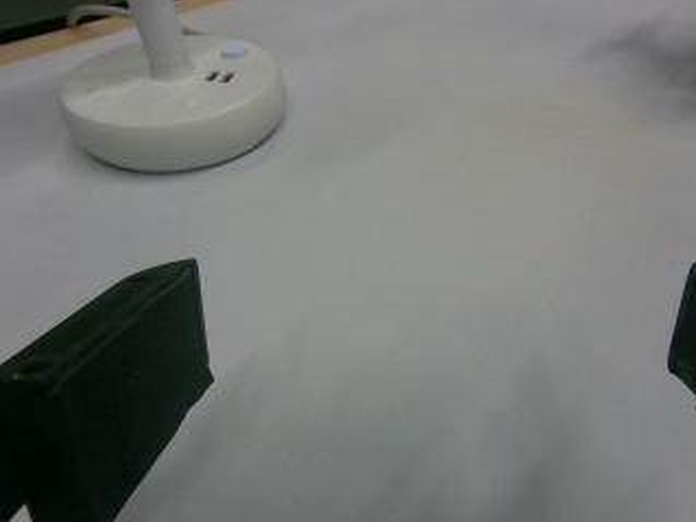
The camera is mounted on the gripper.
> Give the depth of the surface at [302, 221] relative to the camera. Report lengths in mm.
227 millimeters
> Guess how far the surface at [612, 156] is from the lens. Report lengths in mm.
257 millimeters
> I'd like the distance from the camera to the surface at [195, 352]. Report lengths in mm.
86 millimeters
